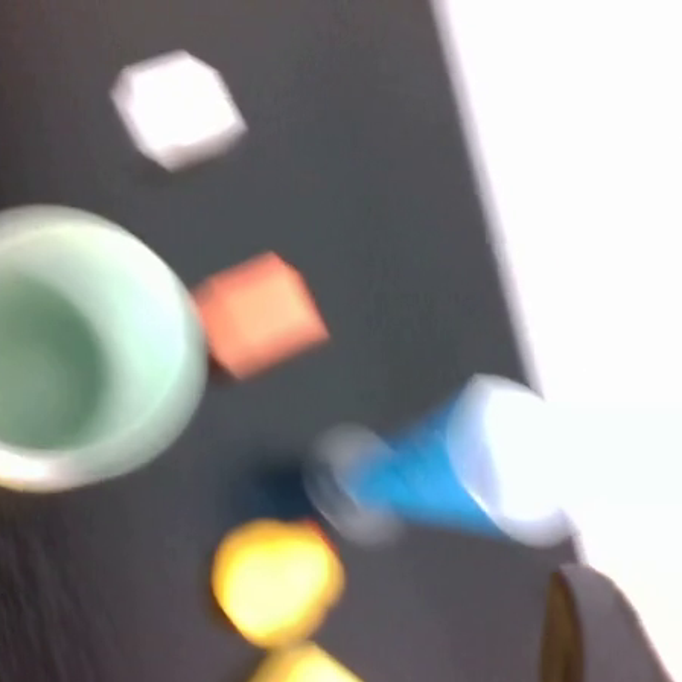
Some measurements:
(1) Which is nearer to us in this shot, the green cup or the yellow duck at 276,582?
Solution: the green cup
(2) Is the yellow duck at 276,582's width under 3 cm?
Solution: no
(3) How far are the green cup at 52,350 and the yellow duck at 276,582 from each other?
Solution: 16.6 cm
